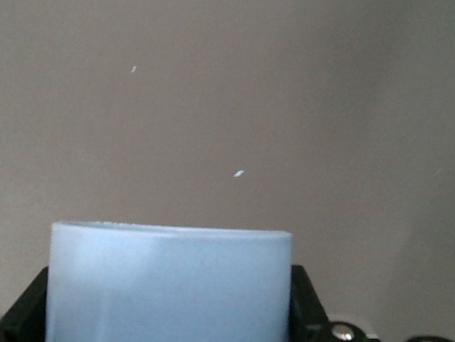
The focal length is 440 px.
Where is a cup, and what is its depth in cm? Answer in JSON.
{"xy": [163, 315], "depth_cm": 10.4}
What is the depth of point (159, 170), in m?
0.46
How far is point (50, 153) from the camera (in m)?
0.46
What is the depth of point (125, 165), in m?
0.46
